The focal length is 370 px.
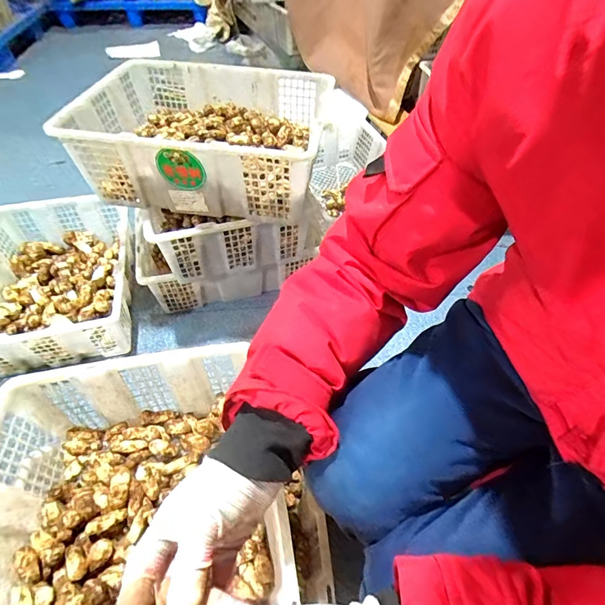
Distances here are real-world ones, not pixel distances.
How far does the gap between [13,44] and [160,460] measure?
224.9 cm

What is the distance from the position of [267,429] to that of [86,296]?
810mm

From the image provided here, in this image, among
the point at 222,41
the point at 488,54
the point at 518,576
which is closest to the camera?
the point at 488,54

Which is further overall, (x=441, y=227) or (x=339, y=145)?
(x=339, y=145)

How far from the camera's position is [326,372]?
0.337m

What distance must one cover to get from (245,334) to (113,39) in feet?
6.701

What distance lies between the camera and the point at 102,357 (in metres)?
0.896

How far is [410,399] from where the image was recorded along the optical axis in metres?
0.340

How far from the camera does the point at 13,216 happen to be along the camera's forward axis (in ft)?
3.277

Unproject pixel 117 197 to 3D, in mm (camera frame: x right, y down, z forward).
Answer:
(-366, -207, 737)

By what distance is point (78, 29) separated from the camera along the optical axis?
6.316 ft

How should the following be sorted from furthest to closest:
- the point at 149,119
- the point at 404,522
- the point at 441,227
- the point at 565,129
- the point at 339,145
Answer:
the point at 339,145
the point at 149,119
the point at 404,522
the point at 441,227
the point at 565,129

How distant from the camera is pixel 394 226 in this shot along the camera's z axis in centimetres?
32.1

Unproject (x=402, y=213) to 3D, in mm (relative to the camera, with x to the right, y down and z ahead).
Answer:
(83, -74, 309)

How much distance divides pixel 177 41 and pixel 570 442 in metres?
2.560

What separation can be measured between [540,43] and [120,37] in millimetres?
2517

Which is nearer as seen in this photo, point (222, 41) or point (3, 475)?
point (3, 475)

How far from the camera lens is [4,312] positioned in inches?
34.04

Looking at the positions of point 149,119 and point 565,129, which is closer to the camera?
point 565,129

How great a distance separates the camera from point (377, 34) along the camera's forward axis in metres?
1.205

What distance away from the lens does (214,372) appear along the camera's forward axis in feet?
1.849

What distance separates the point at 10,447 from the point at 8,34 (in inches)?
87.90

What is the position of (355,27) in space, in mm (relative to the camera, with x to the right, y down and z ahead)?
(181, -933, 1264)
